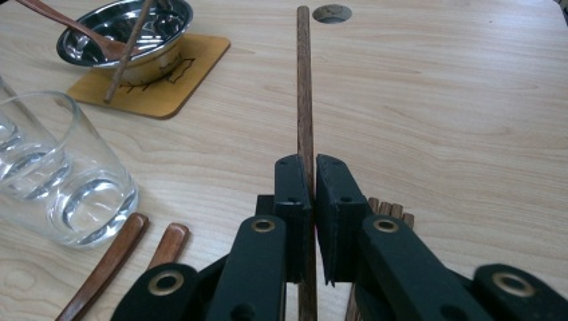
Input: The table near [436, 100] is how far from point [39, 230]?
a: 11.6 cm b: 19.0 cm c: 51.5 cm d: 31.3 cm
Output: d: 31.3 cm
Input: Which of the table near [436, 100] and point [256, 183] is the camera farther from?
a: point [256, 183] b: the table near [436, 100]
Output: b: the table near [436, 100]
Input: Let me know the depth of point [445, 96].
a: 16.0 cm b: 26.0 cm
Output: b: 26.0 cm
Input: How far does point [152, 123] lie from the point of view of this shot?
a: 56.9 cm b: 27.4 cm c: 6.4 cm d: 13.2 cm
Output: b: 27.4 cm
Input: Measure the straight-line distance from point [152, 123] to point [445, 96].
a: 27.1 cm b: 49.2 cm c: 162.7 cm d: 89.5 cm
Output: a: 27.1 cm
Input: For this image, determine the depth of point [86, 76].
a: 51.7 cm b: 32.6 cm
Output: b: 32.6 cm
